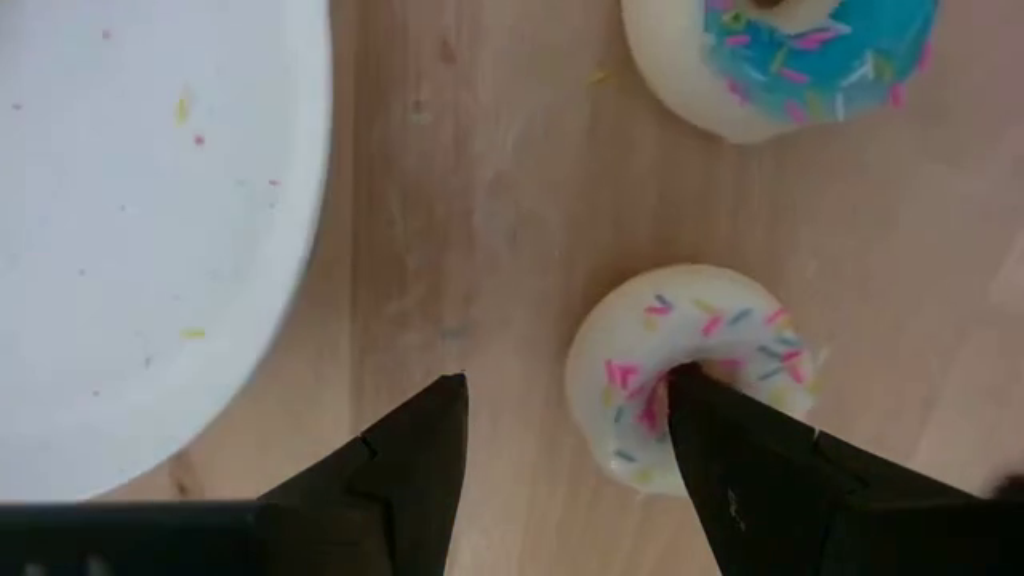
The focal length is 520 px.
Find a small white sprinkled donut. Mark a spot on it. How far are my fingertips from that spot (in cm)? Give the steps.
Where the fingertips would meet: pixel (564, 384), depth: about 11.0 cm
Small white sprinkled donut: pixel (704, 344), depth: about 9.7 cm
Ahead = object depth - fingertip depth = 9.7 - 11.0 = -1.3 cm
Right of the fingertips: about 2.5 cm
Down from the fingertips: about -0.9 cm
Straight-line distance = sqrt(ahead^2 + right^2 + down^2) = sqrt((-1.3)^2 + 2.5^2 + (-0.9)^2) = 3.0 cm
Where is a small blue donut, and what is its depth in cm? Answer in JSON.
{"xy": [784, 56], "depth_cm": 8.0}
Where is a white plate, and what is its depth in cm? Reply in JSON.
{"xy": [127, 240], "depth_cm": 10.7}
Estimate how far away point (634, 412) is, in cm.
10.2
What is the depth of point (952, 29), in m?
0.093
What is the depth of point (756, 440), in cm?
7.3
